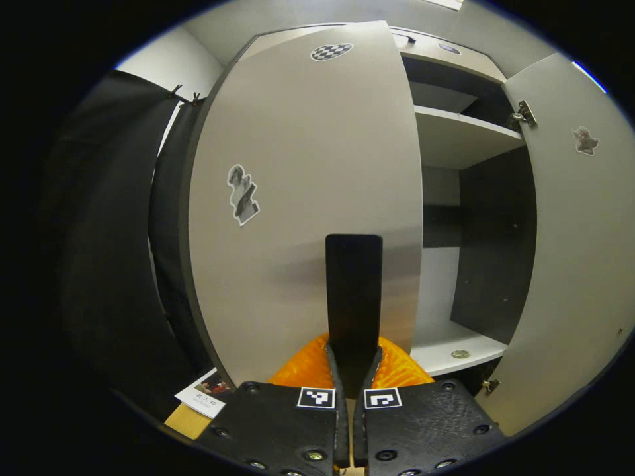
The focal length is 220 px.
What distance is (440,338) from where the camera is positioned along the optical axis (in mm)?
358

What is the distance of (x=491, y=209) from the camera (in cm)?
32.0

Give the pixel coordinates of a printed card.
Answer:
[202,396]

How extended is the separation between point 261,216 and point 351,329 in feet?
0.48

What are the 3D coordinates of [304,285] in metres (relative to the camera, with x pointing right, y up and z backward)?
(-0.014, -0.053, -0.204)

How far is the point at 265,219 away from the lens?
20.4 cm

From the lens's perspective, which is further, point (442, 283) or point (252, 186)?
point (442, 283)

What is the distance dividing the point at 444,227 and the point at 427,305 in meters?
0.24

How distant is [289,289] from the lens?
0.679ft

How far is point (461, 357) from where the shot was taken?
24.4cm

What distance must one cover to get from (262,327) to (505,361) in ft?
1.34

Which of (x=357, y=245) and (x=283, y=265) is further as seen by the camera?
(x=283, y=265)

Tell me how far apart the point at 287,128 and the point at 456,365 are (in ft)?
1.45

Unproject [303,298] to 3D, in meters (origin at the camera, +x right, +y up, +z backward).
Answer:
(-0.016, -0.069, -0.205)

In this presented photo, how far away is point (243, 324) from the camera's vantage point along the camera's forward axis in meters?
0.22

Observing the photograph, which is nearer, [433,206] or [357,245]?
[357,245]

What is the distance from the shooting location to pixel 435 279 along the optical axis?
0.47m

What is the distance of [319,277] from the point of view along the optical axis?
0.657ft
